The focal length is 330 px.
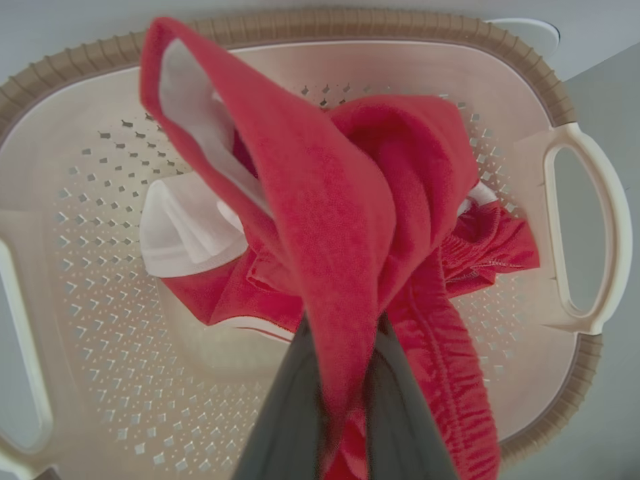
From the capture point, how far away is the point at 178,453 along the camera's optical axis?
0.651 feet

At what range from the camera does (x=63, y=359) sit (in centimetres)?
19.3

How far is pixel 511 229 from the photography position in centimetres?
19.7

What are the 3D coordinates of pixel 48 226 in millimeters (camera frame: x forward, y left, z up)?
(198, 157, 8)

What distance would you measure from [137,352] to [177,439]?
0.219 ft

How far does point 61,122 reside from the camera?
0.609ft

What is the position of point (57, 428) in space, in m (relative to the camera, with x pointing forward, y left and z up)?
(0.172, 0.139, -0.099)

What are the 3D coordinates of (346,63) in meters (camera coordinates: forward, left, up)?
(0.200, -0.016, 0.106)

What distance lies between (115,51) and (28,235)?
0.359 feet

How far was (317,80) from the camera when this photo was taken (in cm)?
21.1

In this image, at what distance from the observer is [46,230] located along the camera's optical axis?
0.646 ft

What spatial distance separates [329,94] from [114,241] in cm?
17.6

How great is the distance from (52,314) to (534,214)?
0.955 ft

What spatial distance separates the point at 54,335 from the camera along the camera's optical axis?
0.633 ft

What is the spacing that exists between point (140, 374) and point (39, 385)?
61 mm

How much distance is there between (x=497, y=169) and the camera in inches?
8.27

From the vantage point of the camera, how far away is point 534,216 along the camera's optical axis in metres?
0.191
